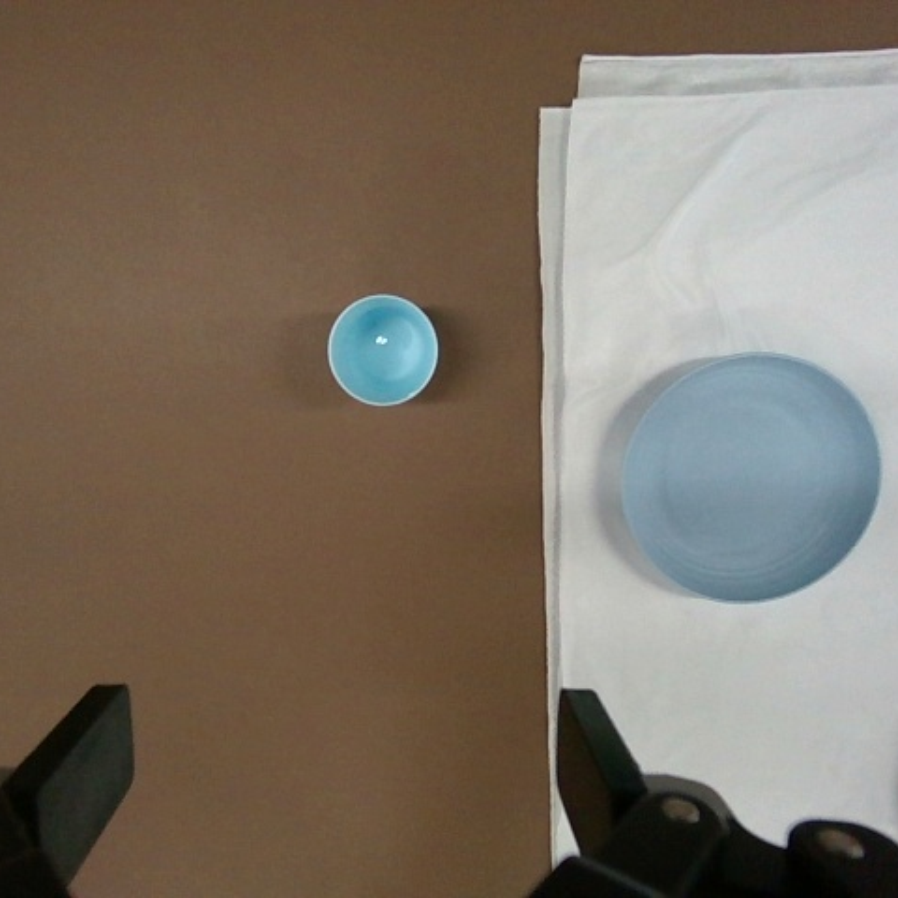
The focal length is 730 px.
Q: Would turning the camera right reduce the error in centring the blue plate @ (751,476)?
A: yes
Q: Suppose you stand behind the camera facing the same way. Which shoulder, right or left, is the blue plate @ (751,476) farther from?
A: left
